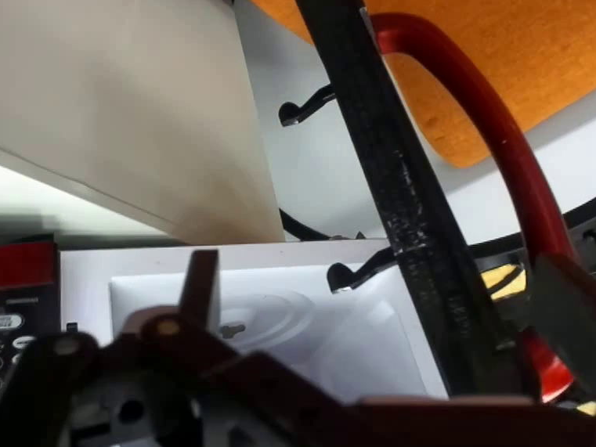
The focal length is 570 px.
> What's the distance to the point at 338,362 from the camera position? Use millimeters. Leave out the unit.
693
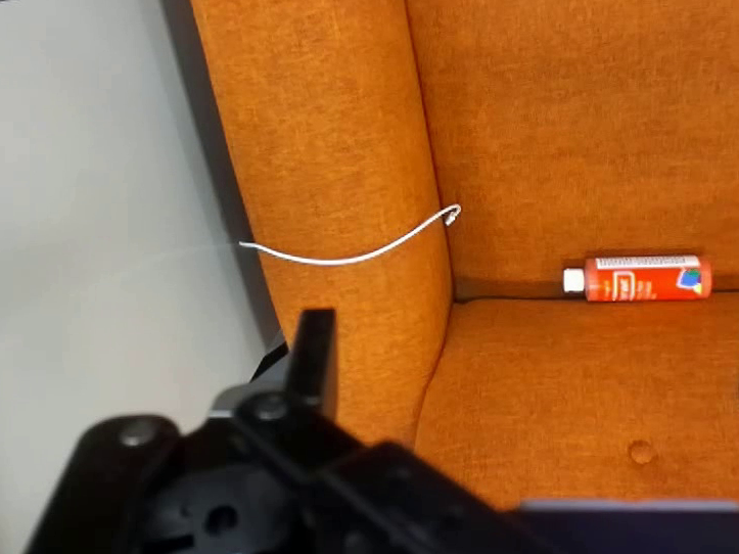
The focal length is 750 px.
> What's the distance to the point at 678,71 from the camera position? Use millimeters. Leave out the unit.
834
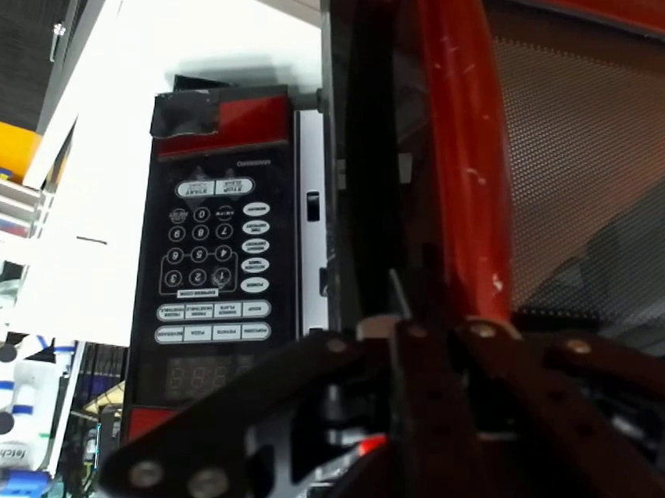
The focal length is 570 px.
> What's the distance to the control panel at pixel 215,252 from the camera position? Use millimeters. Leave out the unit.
343
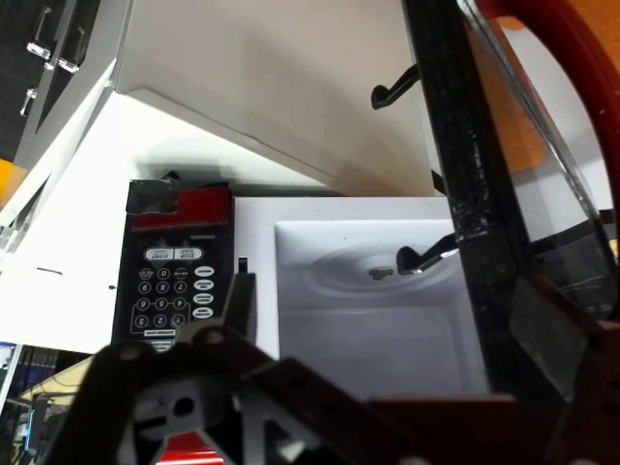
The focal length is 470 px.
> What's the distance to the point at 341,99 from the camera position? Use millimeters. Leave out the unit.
618
